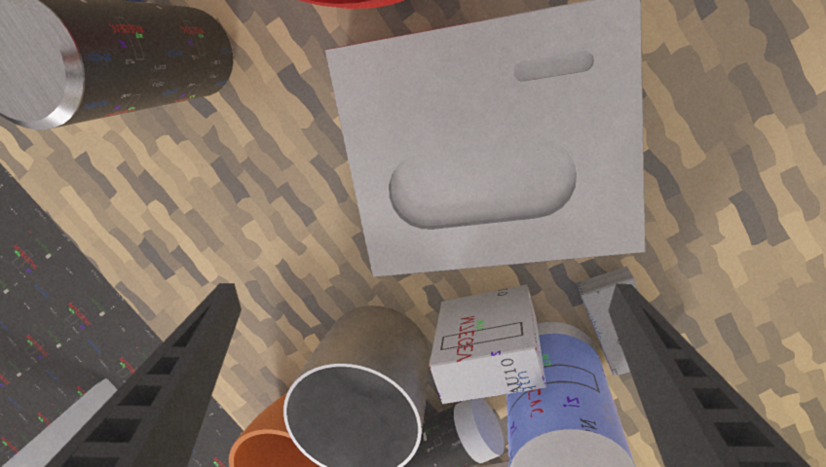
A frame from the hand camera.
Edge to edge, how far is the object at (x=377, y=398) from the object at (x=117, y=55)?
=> Around 16.8 cm
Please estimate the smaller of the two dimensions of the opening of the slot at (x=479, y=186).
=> Around 4.5 cm
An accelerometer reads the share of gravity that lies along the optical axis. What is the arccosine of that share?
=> Around 23°
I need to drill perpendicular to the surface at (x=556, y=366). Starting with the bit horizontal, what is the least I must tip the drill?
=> Around 0°
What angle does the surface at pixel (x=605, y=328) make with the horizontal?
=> Around 0°
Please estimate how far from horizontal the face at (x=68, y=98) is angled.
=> Around 44°
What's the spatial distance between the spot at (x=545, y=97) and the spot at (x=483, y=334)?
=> Around 13.8 cm
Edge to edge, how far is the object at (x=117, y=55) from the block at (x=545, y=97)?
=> Around 7.0 cm
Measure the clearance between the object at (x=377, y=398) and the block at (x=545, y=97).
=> Around 4.0 cm
